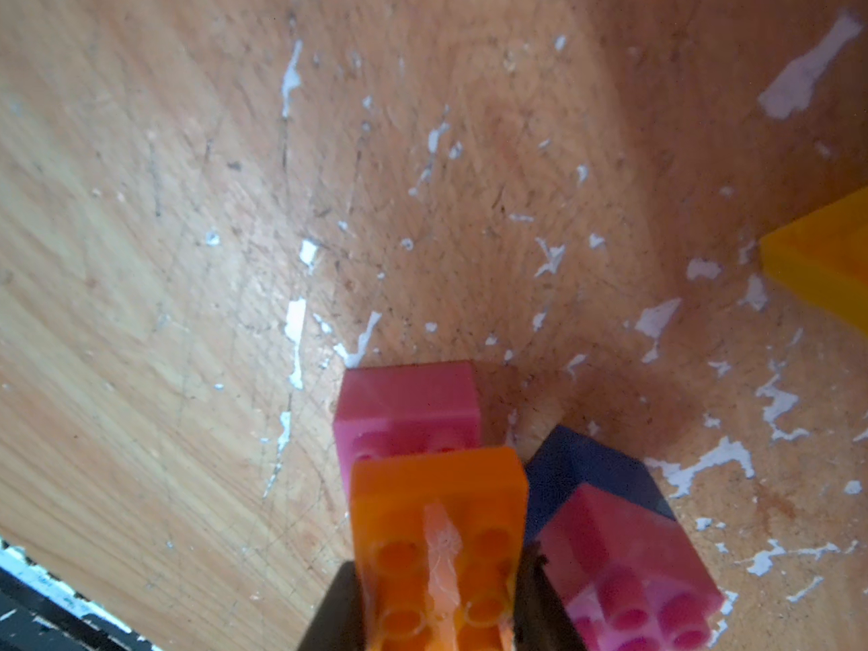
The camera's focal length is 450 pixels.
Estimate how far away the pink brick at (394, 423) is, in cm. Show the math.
Actual size ≈ 3.2 cm
Edge pixels: (333, 434), (481, 408)
Size in the image = √((481 − 333)² + (434 − 408)²) = 150 px
Distance from the camera = focal length × actual size ÷ size in the image = 450 × 3.2 ÷ 150 = 9.6 cm
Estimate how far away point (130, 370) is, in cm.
10.8
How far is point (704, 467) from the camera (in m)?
0.133
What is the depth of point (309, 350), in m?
0.109
